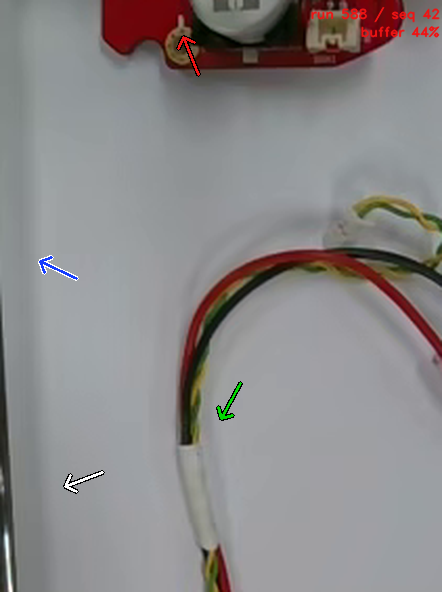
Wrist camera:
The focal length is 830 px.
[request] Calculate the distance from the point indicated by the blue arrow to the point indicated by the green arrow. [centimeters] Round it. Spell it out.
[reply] Five centimetres.
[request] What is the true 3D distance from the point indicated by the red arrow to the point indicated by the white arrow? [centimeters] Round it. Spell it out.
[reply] Nine centimetres.
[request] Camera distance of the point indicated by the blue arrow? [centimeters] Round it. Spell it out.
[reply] Sixteen centimetres.
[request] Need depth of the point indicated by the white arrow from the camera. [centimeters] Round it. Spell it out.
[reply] Seventeen centimetres.
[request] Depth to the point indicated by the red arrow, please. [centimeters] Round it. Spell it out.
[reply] Fifteen centimetres.
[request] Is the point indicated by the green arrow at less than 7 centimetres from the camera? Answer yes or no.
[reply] No.
